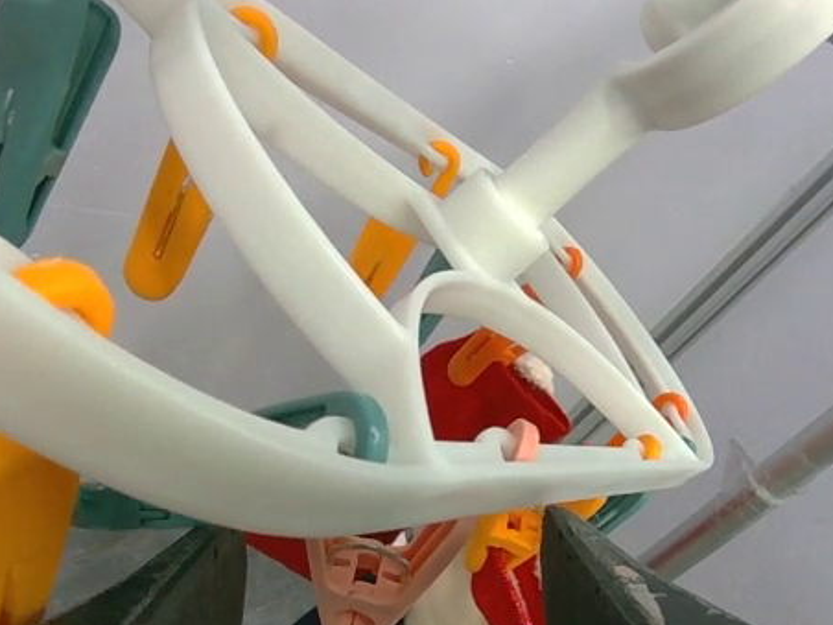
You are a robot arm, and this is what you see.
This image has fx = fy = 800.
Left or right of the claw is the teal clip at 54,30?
left
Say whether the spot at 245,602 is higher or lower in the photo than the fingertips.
lower
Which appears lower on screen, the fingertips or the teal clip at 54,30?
the fingertips
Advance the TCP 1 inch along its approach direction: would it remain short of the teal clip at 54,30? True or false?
true
